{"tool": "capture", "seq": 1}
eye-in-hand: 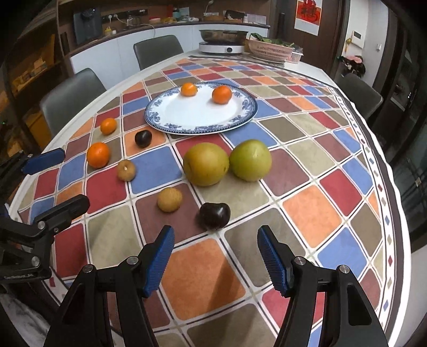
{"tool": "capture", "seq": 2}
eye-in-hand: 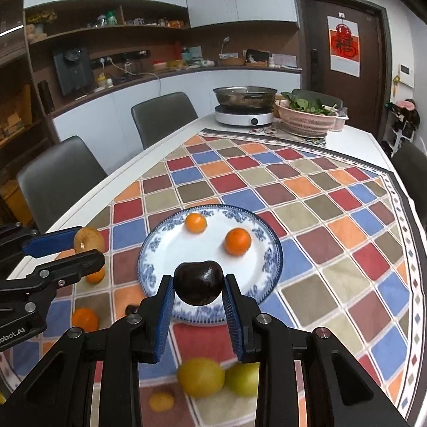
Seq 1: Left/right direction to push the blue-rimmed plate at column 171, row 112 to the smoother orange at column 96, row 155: left.
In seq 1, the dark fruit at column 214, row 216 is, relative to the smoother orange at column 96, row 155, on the right.
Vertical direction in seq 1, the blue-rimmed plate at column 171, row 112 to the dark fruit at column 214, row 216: down.
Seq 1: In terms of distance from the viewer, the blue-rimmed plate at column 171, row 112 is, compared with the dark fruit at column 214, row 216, farther.
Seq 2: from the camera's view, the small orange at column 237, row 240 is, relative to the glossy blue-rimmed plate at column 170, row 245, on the right.
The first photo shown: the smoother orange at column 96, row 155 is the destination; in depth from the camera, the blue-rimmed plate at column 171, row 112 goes closer
